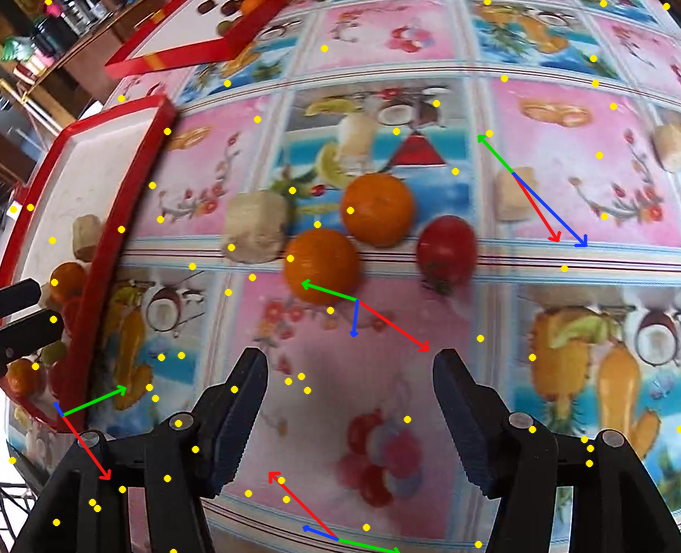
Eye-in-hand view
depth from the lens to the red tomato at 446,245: 14.1 cm
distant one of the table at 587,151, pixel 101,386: pixel 101,386
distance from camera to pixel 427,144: 18.9 cm
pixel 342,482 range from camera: 13.8 cm
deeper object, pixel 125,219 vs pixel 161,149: pixel 161,149
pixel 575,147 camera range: 16.2 cm
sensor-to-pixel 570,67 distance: 18.2 cm
